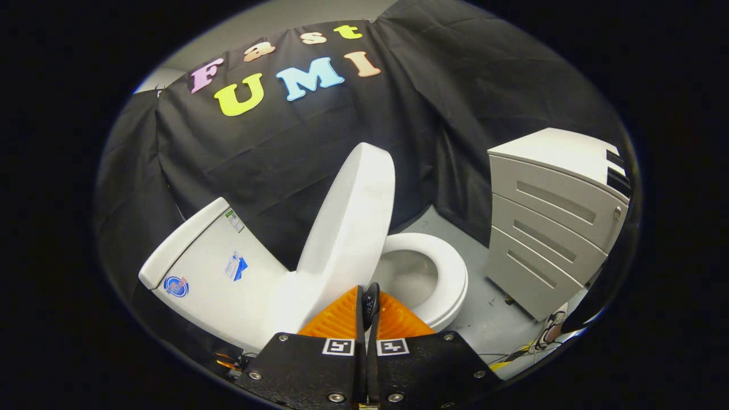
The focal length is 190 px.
> Which is the more faraway one, point 301,176 or the grey floor at 483,319?
A: the grey floor at 483,319
B: point 301,176
B
> depth from camera for the black cloth wall at 444,114
A: 0.844 m
B: 0.424 m
A
> Compute the depth of point 215,266 in camera coordinates.
A: 0.506 m
B: 1.102 m
C: 0.233 m
C
> How far away does point 444,282 sit from the point where this was shot?
A: 0.107 m
B: 0.171 m
C: 0.439 m
D: 0.274 m
D
> Can you measure the black cloth wall at 444,114 to the grey floor at 483,319?
A: 3.388 m
B: 1.104 m
C: 1.934 m
D: 5.935 m
B
> Estimate the real-world distance between point 444,282 and point 215,266.
A: 0.401 m
B: 0.281 m
C: 0.197 m
A
> camera to point 265,87 distance pls
A: 2.830 m
B: 5.626 m
C: 1.423 m
D: 0.716 m
D
> Compare the depth of point 512,218 and point 292,258. Which is farther?
A: point 512,218
B: point 292,258
B
